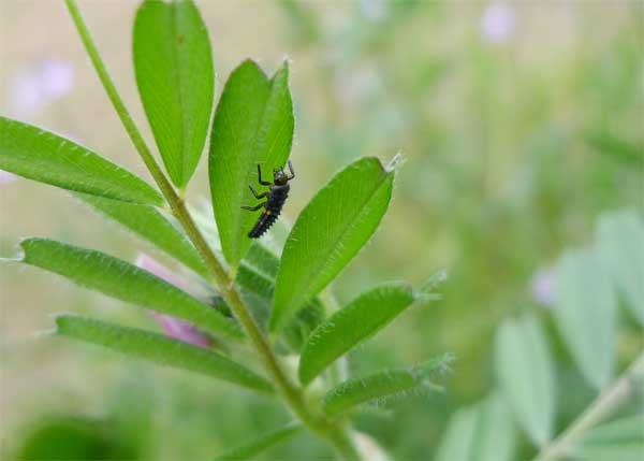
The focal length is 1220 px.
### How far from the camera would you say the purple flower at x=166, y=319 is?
0.105 meters from the camera.

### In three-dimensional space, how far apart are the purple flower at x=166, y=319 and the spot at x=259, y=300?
The distance is about 0.008 meters.

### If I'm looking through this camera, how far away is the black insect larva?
About 0.095 meters.

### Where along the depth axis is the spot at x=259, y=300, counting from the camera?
Somewhere near 0.103 meters.

